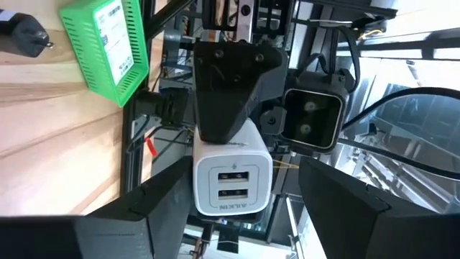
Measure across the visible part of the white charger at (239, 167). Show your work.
Real size ≈ 3.1 cm
Opposite edges: (193, 167), (272, 167)
Size in the image = 272 - 193 = 79 px
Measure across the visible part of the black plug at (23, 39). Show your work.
Real size ≈ 3.7 cm
Opposite edges: (21, 54), (28, 15)
Size in the image = sqrt((28 - 21)^2 + (54 - 15)^2) = 40 px
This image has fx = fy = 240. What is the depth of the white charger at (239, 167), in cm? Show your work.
Depth = focal length * real size / size in the image = 240 * 3.1 / 79 = 9.4 cm
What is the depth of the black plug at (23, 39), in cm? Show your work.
Depth = focal length * real size / size in the image = 240 * 3.7 / 40 = 22.2 cm
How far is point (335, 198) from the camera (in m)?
0.075
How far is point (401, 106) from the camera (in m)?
2.535
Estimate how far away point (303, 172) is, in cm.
9.7
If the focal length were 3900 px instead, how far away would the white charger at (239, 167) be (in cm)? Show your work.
Depth = focal length * real size / size in the image = 3900 * 3.1 / 79 = 153.0 cm
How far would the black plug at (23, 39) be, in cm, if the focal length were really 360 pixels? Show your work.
Depth = focal length * real size / size in the image = 360 * 3.7 / 40 = 33.3 cm
